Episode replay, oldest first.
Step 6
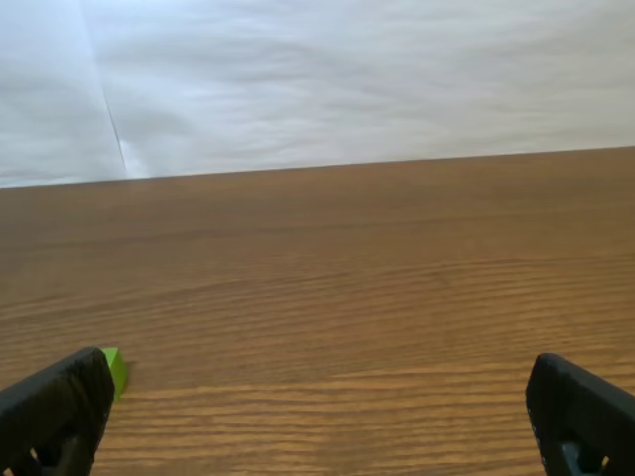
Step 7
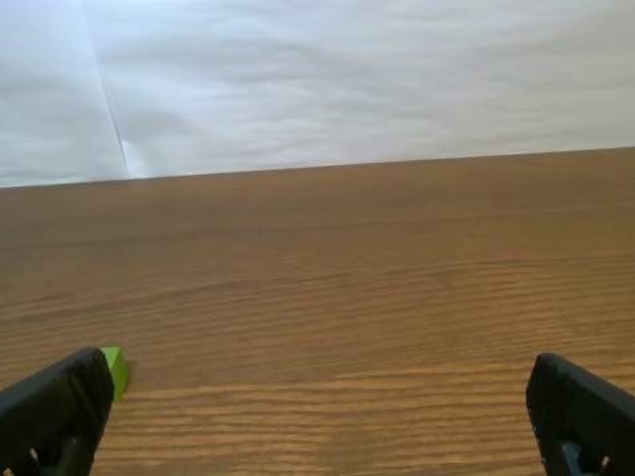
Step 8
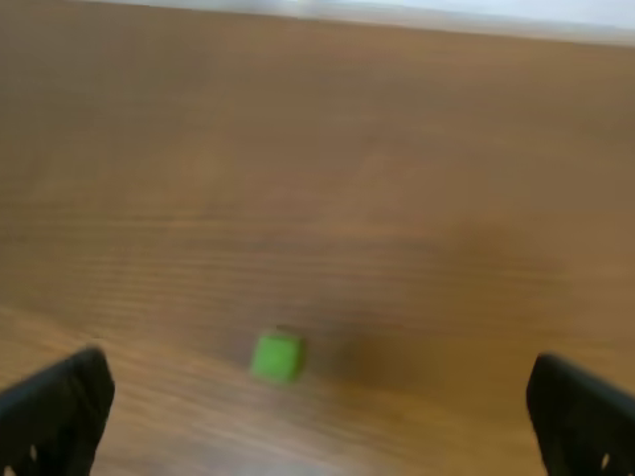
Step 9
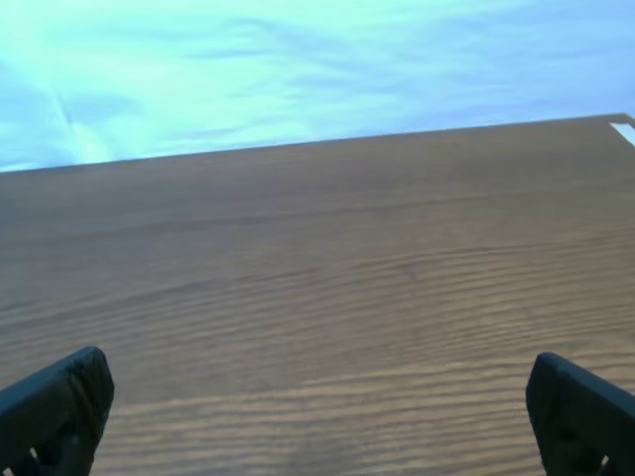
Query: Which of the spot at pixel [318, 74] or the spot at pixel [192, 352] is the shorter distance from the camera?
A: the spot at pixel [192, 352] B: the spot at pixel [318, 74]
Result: A: the spot at pixel [192, 352]
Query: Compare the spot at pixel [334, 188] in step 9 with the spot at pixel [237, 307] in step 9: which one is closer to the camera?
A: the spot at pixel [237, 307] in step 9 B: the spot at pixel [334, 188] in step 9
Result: A: the spot at pixel [237, 307] in step 9
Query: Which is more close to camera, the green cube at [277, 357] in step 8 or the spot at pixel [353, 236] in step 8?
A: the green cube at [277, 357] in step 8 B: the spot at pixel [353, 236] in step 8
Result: A: the green cube at [277, 357] in step 8
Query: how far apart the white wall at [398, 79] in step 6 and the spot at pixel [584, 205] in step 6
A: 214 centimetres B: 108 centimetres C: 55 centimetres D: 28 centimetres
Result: D: 28 centimetres
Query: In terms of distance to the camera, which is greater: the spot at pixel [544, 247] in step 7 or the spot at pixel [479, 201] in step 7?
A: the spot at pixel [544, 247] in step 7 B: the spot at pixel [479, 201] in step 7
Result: B: the spot at pixel [479, 201] in step 7
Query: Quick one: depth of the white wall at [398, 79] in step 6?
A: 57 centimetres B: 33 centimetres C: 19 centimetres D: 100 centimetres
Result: A: 57 centimetres
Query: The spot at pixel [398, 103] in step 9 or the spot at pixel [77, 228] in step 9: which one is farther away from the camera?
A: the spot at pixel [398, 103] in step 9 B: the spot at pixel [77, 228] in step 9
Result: A: the spot at pixel [398, 103] in step 9
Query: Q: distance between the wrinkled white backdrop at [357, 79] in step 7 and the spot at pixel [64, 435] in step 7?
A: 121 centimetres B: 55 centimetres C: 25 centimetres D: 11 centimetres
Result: B: 55 centimetres
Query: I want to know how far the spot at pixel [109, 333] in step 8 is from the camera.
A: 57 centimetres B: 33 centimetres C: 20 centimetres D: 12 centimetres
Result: B: 33 centimetres
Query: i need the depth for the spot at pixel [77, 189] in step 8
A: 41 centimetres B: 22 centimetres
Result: A: 41 centimetres
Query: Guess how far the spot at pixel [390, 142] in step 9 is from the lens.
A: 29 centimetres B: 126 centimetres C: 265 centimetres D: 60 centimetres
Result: D: 60 centimetres
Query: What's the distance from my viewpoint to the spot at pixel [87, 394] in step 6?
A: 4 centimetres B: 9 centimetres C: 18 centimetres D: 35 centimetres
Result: B: 9 centimetres
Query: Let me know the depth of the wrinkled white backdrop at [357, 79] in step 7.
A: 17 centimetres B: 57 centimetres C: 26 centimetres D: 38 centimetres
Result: B: 57 centimetres
